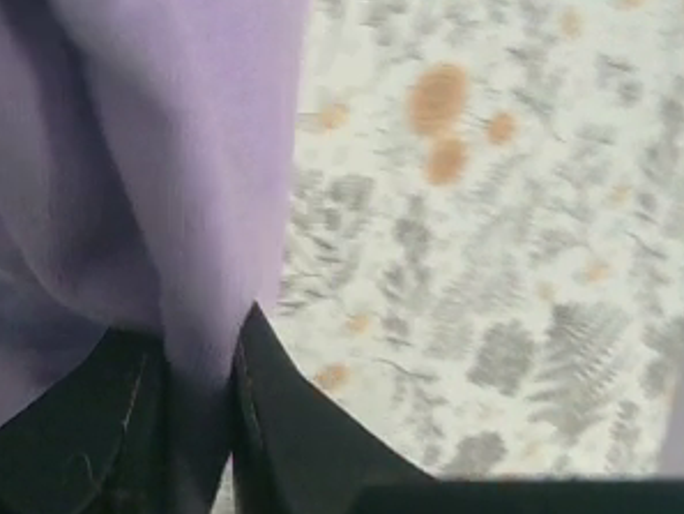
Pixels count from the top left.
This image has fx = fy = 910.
Does the surface at x=268, y=379 lie farther from the camera than the surface at x=413, y=148?
=> no
Which is nearer to the camera, would you say: the surface at x=579, y=452 or the surface at x=362, y=24? Answer in a sentence.
=> In this photo, of the surface at x=579, y=452 and the surface at x=362, y=24, the one closer to the camera is the surface at x=362, y=24.
the depth at the surface at x=10, y=5? Answer in a sentence.
=> The distance from the camera to the surface at x=10, y=5 is 11.4 cm.
distance the surface at x=362, y=24 and the surface at x=196, y=314
Answer in a sentence.
=> The surface at x=362, y=24 and the surface at x=196, y=314 are 33.1 cm apart.
